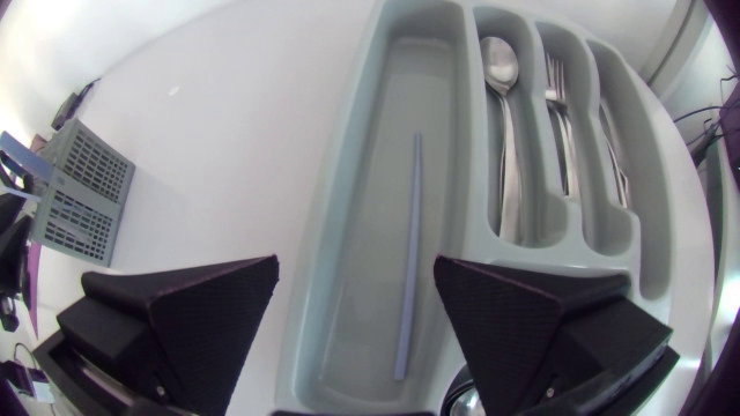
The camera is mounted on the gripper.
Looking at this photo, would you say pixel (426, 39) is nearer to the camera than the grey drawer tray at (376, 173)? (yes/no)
No.
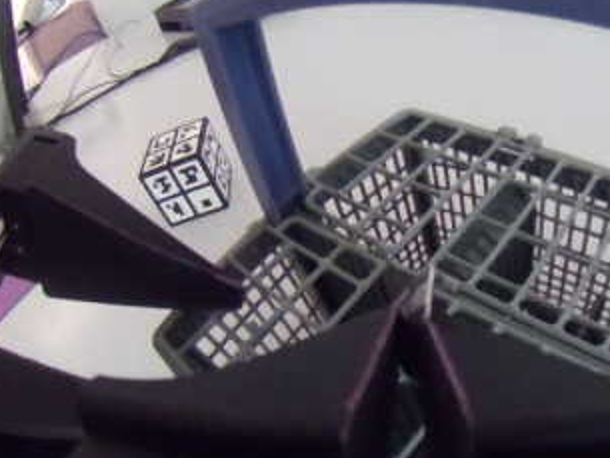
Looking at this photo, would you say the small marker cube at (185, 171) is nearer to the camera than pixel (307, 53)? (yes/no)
Yes.
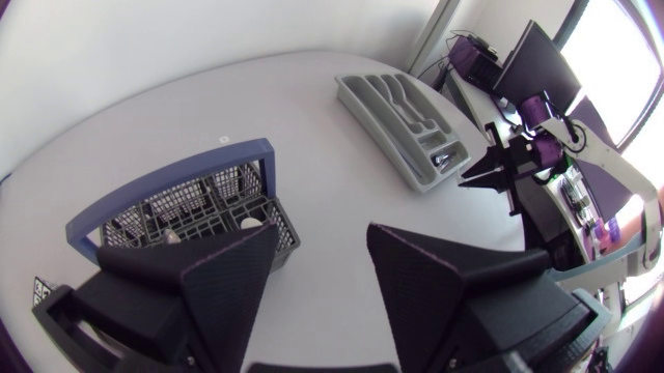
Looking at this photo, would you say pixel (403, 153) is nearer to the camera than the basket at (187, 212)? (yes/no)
No.
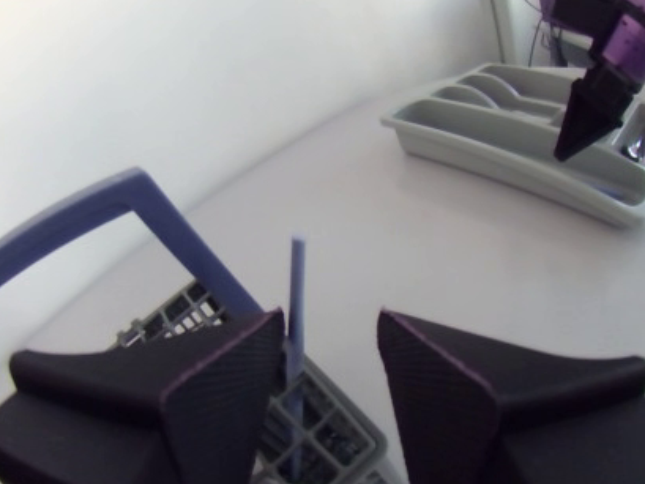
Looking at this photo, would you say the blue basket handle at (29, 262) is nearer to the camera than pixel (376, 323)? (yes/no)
Yes.
